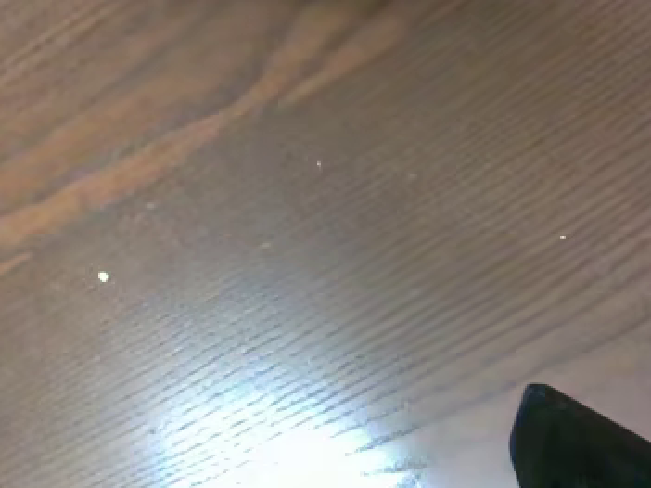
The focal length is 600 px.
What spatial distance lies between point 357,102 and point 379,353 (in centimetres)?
11.6

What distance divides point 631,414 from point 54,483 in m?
0.275

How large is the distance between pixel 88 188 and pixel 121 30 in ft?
0.249

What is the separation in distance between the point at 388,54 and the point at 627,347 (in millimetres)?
171

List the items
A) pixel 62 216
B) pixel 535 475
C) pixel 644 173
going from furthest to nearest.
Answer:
1. pixel 644 173
2. pixel 62 216
3. pixel 535 475

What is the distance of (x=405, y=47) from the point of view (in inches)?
10.88

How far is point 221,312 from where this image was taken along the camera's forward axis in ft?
0.933

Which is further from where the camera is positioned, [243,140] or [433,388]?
[433,388]

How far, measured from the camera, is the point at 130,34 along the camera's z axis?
0.264 m

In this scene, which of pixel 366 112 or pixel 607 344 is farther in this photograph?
pixel 607 344

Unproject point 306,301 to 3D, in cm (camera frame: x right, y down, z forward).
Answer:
(-1.0, 2.7, 28.7)

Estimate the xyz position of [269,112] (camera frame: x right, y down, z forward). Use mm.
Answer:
(-26, -61, 274)

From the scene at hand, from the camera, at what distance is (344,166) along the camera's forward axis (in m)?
0.281

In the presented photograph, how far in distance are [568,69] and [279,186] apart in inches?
5.40

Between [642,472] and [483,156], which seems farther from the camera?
[483,156]

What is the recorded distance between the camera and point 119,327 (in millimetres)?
281

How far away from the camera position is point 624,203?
0.294 meters

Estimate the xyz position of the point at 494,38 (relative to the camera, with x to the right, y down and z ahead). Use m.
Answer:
(0.073, -0.092, 0.279)

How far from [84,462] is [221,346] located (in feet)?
0.302

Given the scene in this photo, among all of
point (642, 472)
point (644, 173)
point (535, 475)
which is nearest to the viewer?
point (642, 472)

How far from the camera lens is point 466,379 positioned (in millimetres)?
299

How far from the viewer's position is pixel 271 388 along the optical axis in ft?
0.955

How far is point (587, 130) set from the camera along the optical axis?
0.947 ft
